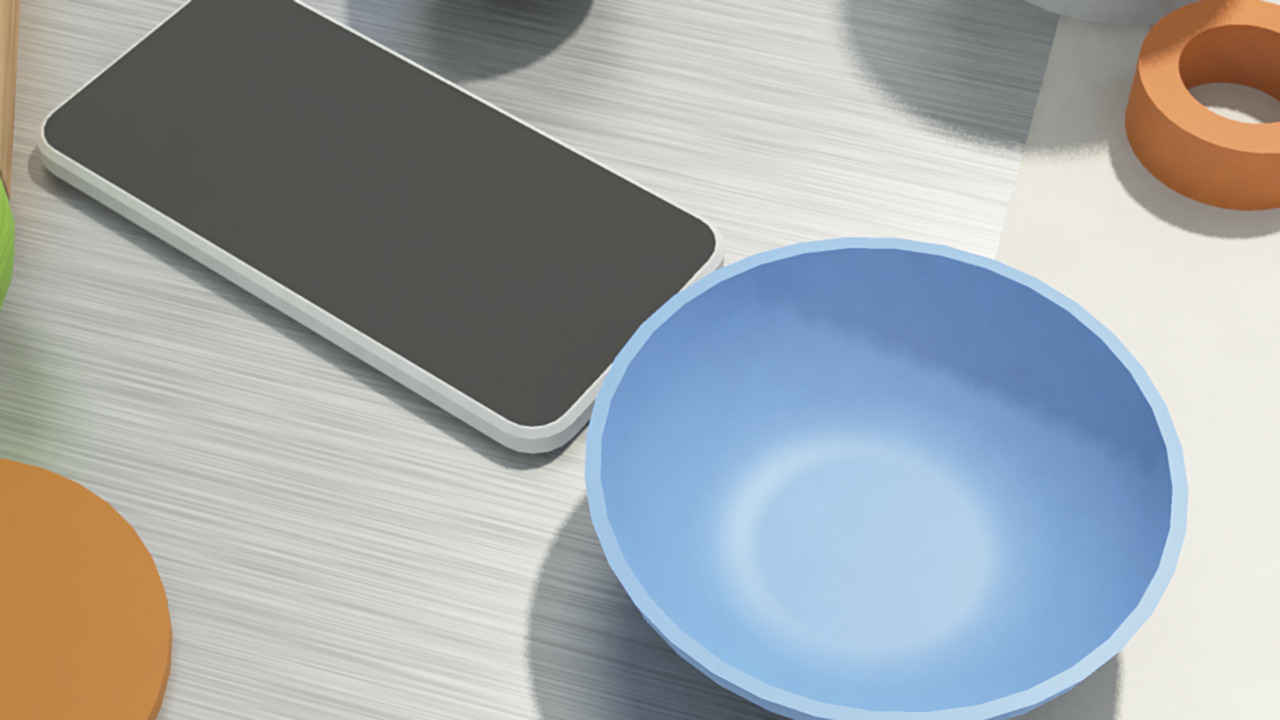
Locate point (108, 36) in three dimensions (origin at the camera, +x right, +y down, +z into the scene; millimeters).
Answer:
(-128, -78, 564)

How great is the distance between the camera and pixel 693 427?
476 mm

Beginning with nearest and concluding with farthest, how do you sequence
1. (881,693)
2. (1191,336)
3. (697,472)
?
1. (881,693)
2. (697,472)
3. (1191,336)

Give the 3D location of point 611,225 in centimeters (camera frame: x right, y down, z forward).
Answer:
(-0.6, -3.0, 51.7)

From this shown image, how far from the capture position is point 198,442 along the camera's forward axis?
0.49 metres

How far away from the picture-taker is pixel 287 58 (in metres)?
0.55

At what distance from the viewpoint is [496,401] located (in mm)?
486

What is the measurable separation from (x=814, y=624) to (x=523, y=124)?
14.4cm

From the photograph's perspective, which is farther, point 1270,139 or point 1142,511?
point 1270,139

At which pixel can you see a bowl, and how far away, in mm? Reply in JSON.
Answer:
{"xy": [885, 482], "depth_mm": 479}

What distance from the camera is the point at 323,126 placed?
21.06 inches

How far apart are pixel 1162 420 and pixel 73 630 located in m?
0.21

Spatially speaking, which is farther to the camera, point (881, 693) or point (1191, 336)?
point (1191, 336)

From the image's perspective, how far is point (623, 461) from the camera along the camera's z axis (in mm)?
458

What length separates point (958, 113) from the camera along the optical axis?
550mm

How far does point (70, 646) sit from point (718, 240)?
0.16 metres

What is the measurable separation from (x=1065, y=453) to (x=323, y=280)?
162 millimetres

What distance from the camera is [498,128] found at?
53.5cm
